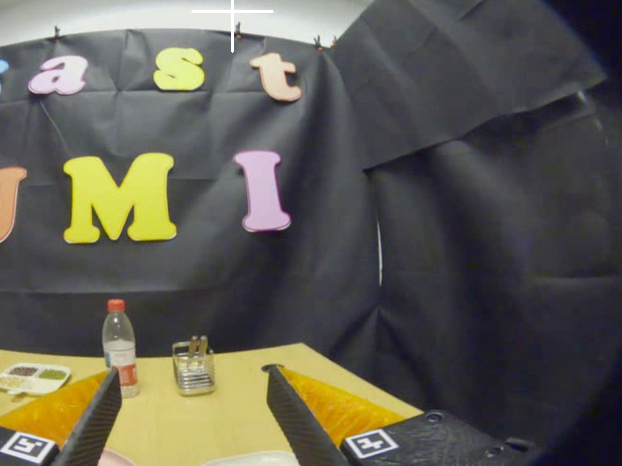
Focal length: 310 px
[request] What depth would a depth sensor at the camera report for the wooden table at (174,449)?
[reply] Approx. 11.4 inches.
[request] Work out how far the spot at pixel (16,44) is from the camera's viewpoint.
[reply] Approx. 22.3 inches.
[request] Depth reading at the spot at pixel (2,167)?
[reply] Approx. 22.8 inches.
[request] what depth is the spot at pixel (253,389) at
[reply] Approx. 20.5 inches.
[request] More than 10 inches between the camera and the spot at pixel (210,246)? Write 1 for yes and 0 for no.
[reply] 1
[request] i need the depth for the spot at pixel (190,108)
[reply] Approx. 36.8 inches.
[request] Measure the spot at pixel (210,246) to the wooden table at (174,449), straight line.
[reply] Approx. 27.8 inches.
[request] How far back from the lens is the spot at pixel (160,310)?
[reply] Approx. 31.9 inches.
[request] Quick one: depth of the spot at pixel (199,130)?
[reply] Approx. 37.2 inches.
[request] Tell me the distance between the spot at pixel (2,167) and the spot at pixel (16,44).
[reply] Approx. 29.5 inches.
